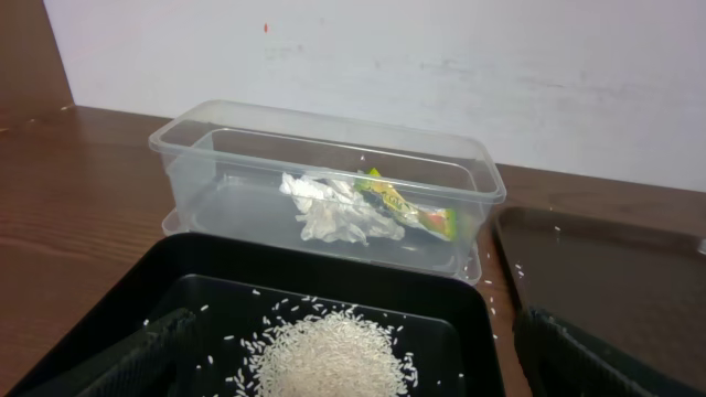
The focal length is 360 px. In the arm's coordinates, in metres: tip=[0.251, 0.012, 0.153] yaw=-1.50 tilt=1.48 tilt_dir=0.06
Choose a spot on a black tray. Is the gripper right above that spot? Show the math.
Black tray: pixel (200, 270)
Going straight down, the gripper lands: below the image
Error right in the image ~ -0.119 m
Error up in the image ~ 0.176 m
Image right, in the arm's axes = (cos(yaw), sin(yaw)) = (cos(-1.50), sin(-1.50)) = (0.071, -0.997)
Image up, in the arm's axes = (-sin(yaw), cos(yaw)) = (0.997, 0.071)
Move = error right * image right + error up * image up = -0.119 * (0.071, -0.997) + 0.176 * (0.997, 0.071) = (0.167, 0.131) m
Goal = tip + move = (0.251, 0.012) + (0.167, 0.131) = (0.418, 0.143) m
Length of the move = sqrt(0.167**2 + 0.131**2) = 0.212 m
Lined up (within 0.02 m)? 0.212 >= 0.02, so no
